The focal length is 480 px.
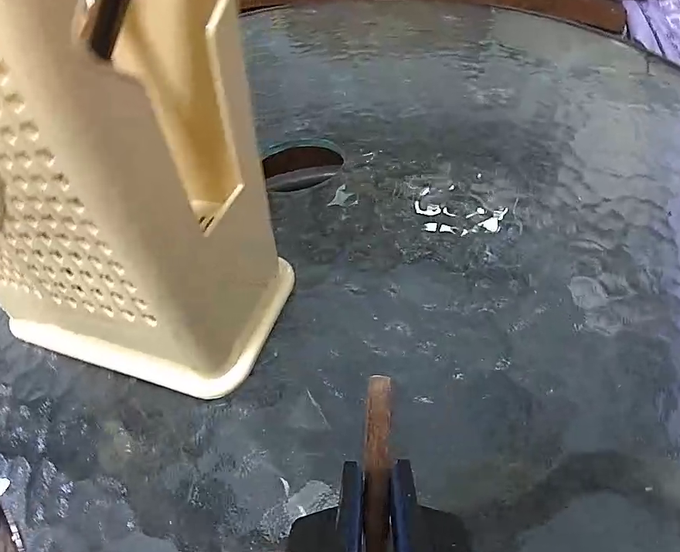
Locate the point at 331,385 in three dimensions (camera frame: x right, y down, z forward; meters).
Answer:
(-0.003, 0.034, 0.147)

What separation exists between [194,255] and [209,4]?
64 millimetres

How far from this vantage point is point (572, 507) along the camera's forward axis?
4.31 inches

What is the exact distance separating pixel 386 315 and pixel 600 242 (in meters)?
0.099

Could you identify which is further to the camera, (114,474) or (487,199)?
(487,199)

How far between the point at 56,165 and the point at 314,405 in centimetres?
10.1

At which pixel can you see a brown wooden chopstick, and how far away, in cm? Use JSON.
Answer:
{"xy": [377, 440], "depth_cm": 12.6}

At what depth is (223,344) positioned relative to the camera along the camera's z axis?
0.142 meters

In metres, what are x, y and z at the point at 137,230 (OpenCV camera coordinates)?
(-0.043, -0.011, 0.096)

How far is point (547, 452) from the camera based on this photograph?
122 millimetres

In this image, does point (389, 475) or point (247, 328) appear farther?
point (247, 328)

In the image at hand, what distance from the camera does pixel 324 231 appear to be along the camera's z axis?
0.652 ft

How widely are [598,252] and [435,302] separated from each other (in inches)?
2.98

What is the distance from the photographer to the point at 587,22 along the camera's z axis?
53.4 centimetres

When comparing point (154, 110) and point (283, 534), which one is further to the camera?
point (283, 534)

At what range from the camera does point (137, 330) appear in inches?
4.77

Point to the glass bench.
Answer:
(605, 316)

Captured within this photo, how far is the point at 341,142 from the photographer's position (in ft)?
0.824

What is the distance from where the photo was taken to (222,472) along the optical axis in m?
0.130
